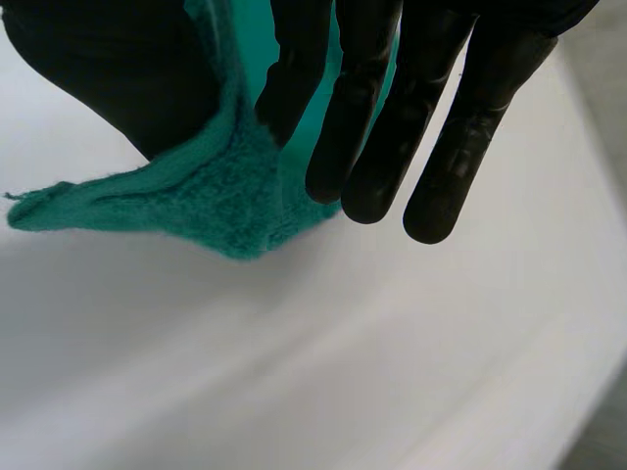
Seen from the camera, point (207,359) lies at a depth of 24 cm.
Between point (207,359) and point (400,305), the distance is 17 cm.
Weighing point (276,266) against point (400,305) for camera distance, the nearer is point (276,266).
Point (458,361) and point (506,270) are 12 cm apart.
